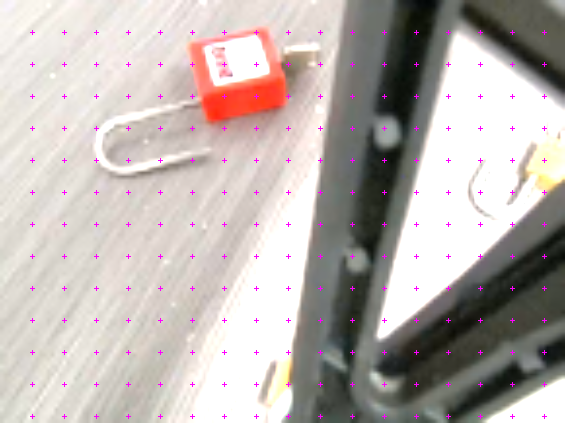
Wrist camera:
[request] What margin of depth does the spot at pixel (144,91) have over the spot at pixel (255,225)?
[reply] ~0.046 m
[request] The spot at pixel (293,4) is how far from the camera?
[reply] ~0.334 m
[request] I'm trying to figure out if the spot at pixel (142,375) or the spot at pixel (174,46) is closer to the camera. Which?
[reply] The spot at pixel (142,375)
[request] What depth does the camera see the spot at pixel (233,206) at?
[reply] ~0.258 m
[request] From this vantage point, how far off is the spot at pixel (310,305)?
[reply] ~0.061 m
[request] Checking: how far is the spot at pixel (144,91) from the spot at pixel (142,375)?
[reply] ~0.155 m
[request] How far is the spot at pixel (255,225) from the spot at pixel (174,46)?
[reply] ~0.130 m
